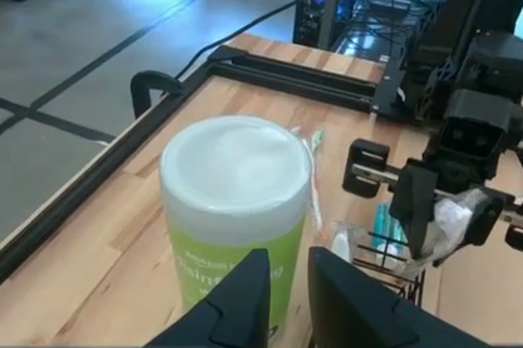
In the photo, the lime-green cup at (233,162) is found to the left of the gripper.
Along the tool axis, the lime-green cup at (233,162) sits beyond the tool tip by 17.1 centimetres.
